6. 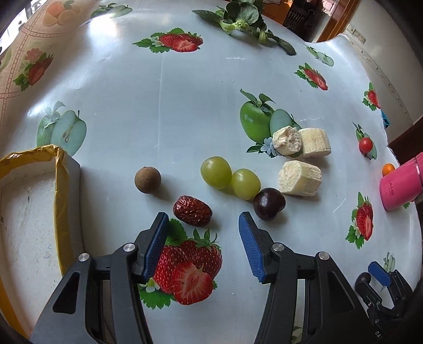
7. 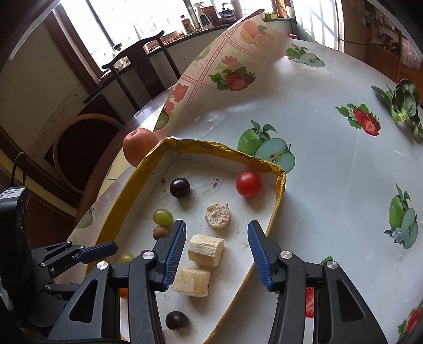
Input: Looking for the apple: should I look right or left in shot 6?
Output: left
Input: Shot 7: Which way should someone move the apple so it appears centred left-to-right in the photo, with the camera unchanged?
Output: right
